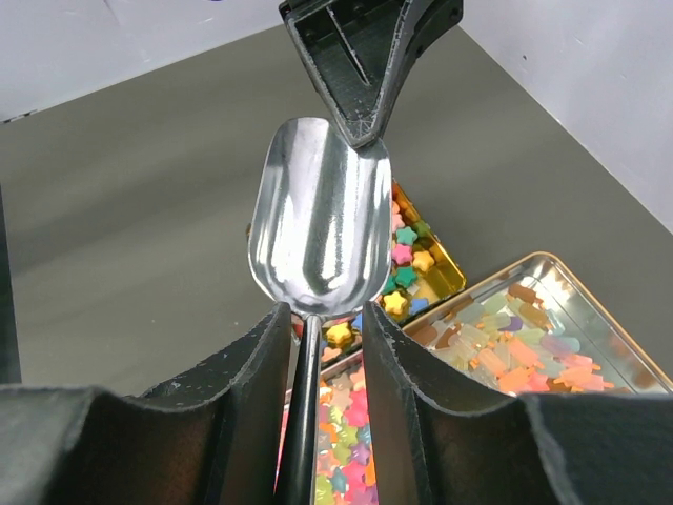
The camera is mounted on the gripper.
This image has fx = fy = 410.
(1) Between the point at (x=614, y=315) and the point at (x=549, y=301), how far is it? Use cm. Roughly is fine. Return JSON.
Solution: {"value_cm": 7}
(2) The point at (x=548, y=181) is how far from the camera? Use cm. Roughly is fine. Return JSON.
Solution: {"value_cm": 50}
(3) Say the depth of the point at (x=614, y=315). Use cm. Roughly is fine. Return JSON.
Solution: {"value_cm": 42}
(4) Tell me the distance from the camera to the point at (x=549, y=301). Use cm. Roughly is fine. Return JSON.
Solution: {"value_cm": 42}
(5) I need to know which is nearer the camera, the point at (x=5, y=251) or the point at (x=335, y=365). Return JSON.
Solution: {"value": "point at (x=335, y=365)"}
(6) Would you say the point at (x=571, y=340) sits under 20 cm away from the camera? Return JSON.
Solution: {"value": false}
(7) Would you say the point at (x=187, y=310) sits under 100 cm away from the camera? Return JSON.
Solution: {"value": true}
